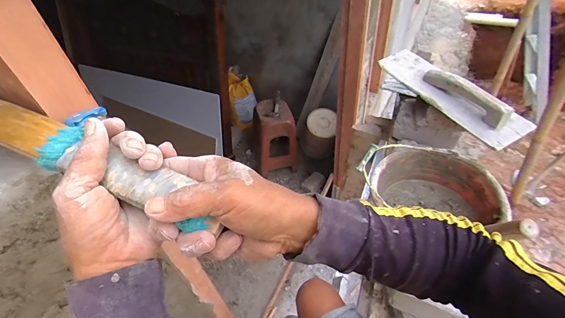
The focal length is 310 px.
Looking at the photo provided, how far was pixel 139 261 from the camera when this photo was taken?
26.1cm

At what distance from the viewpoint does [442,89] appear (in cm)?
88.8

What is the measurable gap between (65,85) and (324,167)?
224.2cm

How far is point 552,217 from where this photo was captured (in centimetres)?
216.6

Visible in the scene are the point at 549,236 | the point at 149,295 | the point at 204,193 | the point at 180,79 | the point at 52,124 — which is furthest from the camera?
the point at 180,79

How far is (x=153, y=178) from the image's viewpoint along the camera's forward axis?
0.27 m

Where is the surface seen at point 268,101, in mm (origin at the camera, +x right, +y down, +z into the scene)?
(-105, -438, 2368)

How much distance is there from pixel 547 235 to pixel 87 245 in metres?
2.64

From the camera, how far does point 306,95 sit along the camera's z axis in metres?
2.60

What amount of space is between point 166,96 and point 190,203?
2659mm

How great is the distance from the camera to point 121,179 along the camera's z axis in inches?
10.40

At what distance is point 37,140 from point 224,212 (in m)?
0.19

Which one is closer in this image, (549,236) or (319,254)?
(319,254)

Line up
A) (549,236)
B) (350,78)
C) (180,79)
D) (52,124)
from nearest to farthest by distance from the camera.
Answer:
1. (52,124)
2. (350,78)
3. (549,236)
4. (180,79)

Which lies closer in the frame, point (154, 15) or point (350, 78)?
point (350, 78)

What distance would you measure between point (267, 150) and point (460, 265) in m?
2.12

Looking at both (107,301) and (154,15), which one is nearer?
(107,301)

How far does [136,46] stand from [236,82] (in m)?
0.84

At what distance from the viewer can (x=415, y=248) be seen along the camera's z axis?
0.994 feet

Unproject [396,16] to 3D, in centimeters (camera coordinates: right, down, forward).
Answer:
(72.1, -90.0, 195.4)

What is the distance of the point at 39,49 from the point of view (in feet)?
0.91

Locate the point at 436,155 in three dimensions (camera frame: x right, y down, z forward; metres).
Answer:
(0.383, -0.008, 0.772)

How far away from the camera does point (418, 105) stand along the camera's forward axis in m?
0.96
